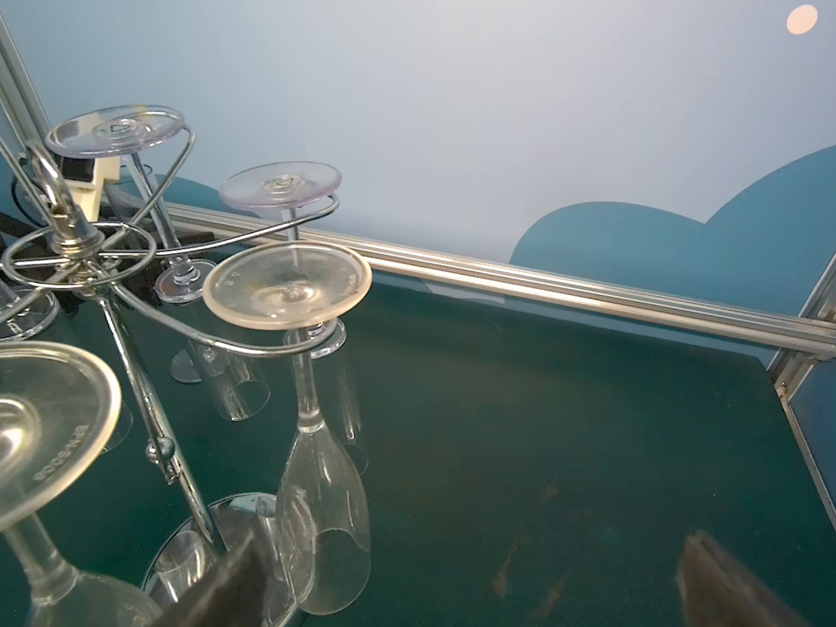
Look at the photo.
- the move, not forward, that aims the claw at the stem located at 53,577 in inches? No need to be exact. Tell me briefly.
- Move the gripper 6 inches to the left and 3 inches down.
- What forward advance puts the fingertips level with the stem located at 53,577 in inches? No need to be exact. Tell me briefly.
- 2 inches or so.
